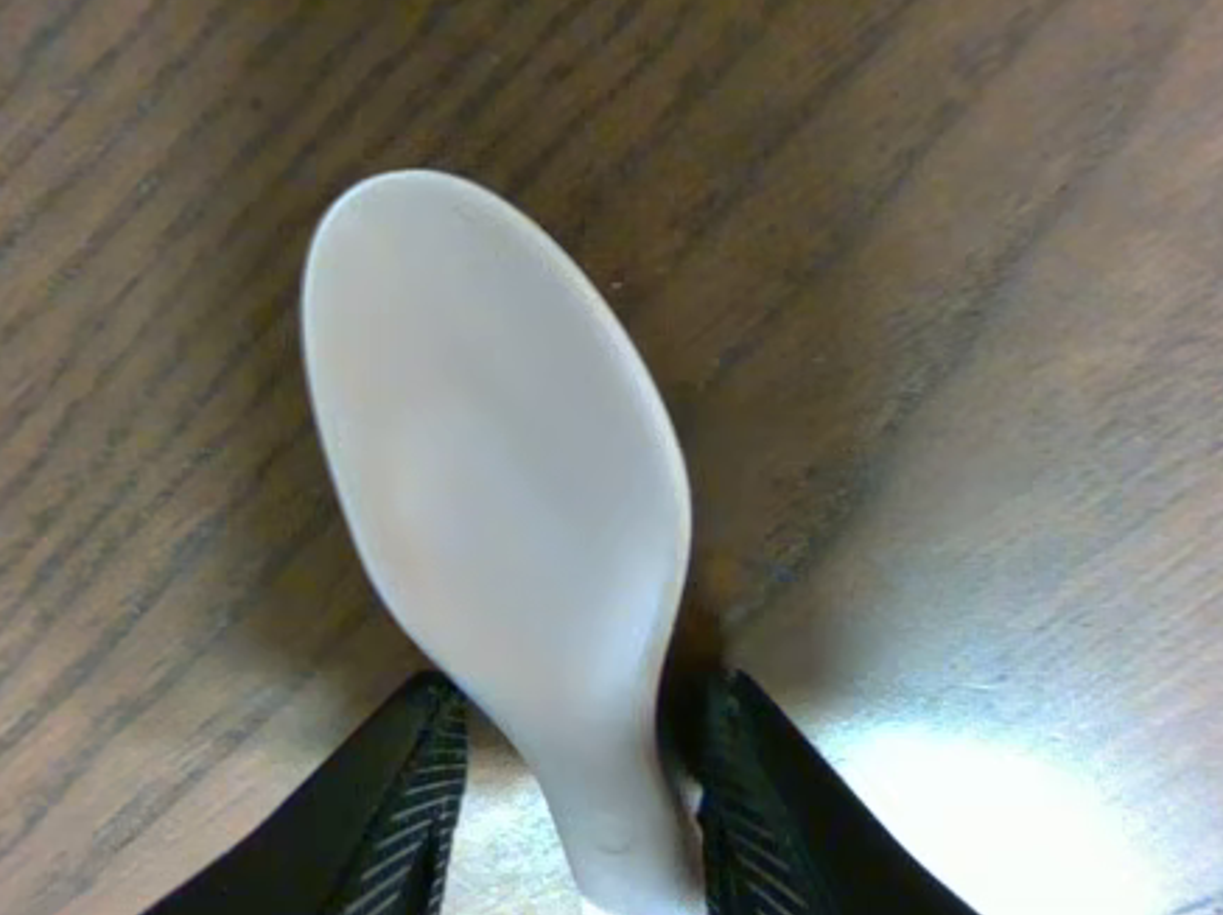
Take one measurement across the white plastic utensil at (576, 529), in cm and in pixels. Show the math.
True size ≈ 3.3 cm
Endpoints: (387, 606), (688, 485)
Size in pixels = √((688 − 387)² + (606 − 485)²) = 324 px
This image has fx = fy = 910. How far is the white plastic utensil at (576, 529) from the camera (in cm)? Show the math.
Distance from the camera = focal length × true size ÷ size in pixels = 910 × 3.3 ÷ 324 = 9.3 cm
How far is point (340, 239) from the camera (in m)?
0.089
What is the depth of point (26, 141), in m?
0.093
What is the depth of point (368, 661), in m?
0.101
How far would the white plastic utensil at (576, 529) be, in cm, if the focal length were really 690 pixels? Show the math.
Distance from the camera = focal length × true size ÷ size in pixels = 690 × 3.3 ÷ 324 = 7.0 cm
